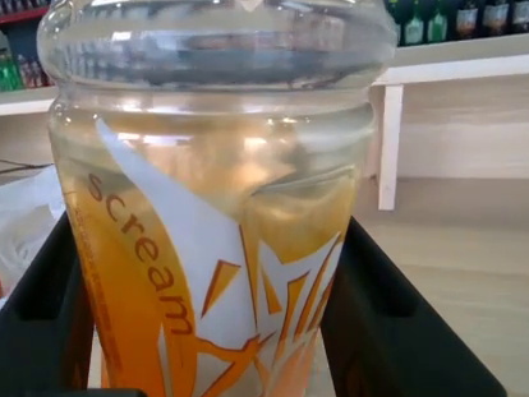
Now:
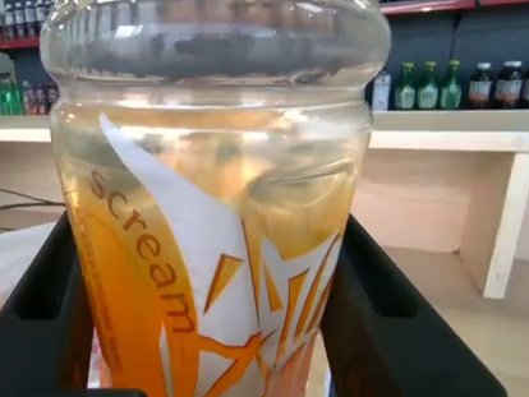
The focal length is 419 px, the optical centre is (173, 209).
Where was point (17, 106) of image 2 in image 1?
[15, 81]
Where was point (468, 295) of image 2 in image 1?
[370, 210]
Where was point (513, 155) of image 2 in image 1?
[390, 87]
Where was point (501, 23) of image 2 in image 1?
out of view
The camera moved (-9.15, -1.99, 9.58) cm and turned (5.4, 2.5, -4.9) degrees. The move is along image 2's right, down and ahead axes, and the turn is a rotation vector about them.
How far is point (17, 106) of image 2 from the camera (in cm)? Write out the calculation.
In image 1: (15, 81)
Lens distortion: small
Without the rotation = (15, 81) rotated by (-5.4, -2.5, 4.9) degrees = (8, 108)
Disparity in x = 8 - 17 = -9 px, too small to triangulate
Estimated depth: about 211.5 cm
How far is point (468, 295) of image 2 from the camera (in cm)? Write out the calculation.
In image 1: (370, 210)
Lens distortion: small
Without the rotation = (370, 210) rotated by (-5.4, -2.5, 4.9) degrees = (347, 265)
Disparity in x = 347 - 468 = -121 px
Pixels from centre = 347 - 173 = 174 px
Depth = (focal length * move right - pixels from centre * move ahead) / disparity = (419 * (-9.15) - 174 * 9.58) / (-121) = (-3833.85 - 1666.92) / (-121) = -5500.77 / (-121) = 45.5 cm
